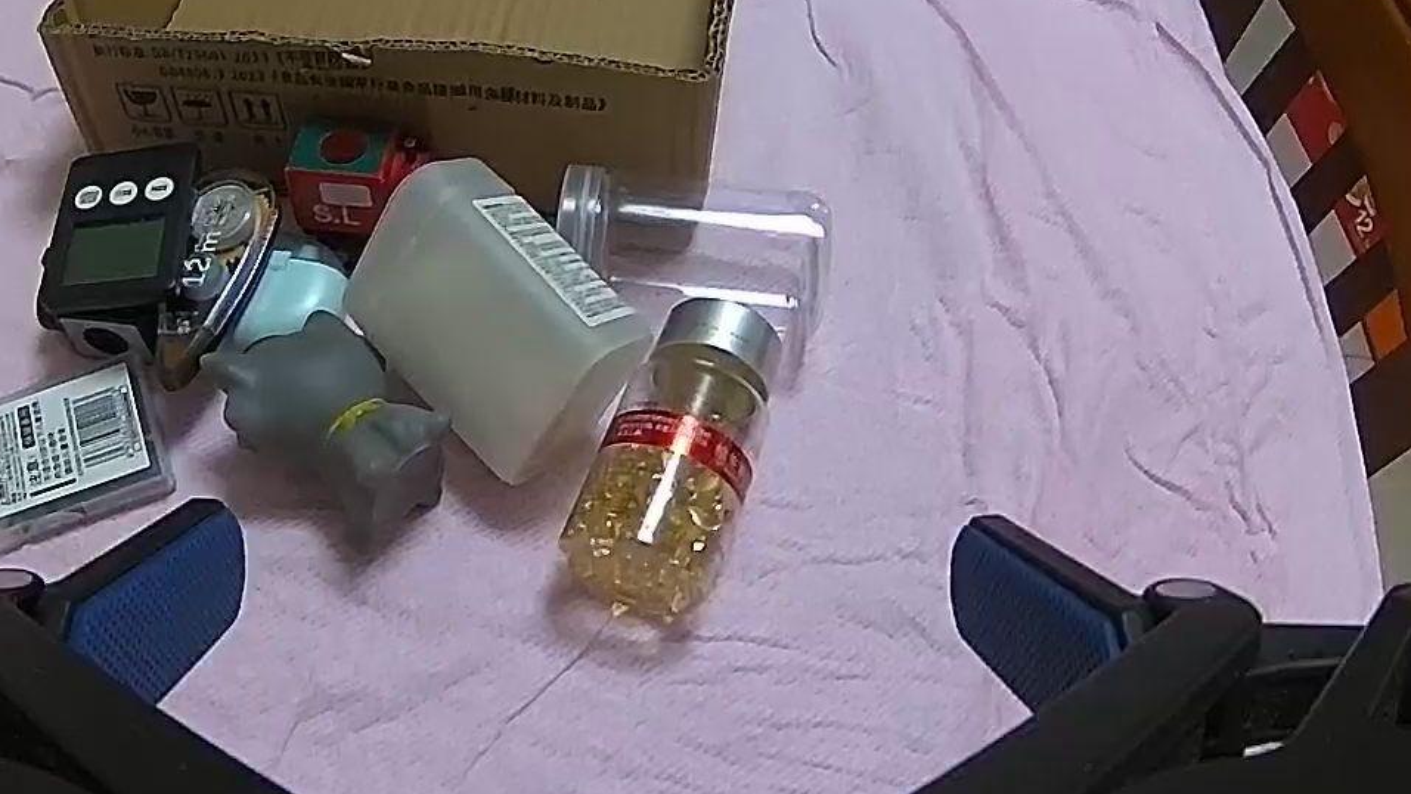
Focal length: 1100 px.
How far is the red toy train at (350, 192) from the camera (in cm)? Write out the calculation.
Physical span ≈ 4.1 cm
Edges: (347, 240), (356, 124)
Span in pixels = sqrt((356 - 347)^2 + (240 - 124)^2) = 116 px
Distance = focal length * physical span / span in pixels = 1100 * 4.1 / 116 = 38.9 cm
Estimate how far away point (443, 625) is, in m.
0.32
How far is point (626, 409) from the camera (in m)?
0.33
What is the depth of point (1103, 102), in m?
0.47
